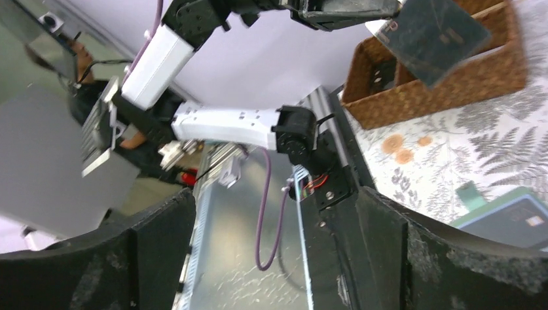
Question: Work out how far pixel 450,249 is from the camera's viewpoint.
Answer: approx. 2.7 inches

Question: How much more distant than pixel 474,265 is pixel 302,113?
Answer: approx. 17.7 inches

Question: How far are pixel 50,179 and pixel 474,265 from each other?
Answer: approx. 94.3 inches

Question: Not the pixel distance, the real one: how far is pixel 450,249 from pixel 443,246?
Answer: approx. 0.1 inches

Question: Of pixel 364,218 and pixel 50,179, which one is farther from the camera?
Answer: pixel 50,179

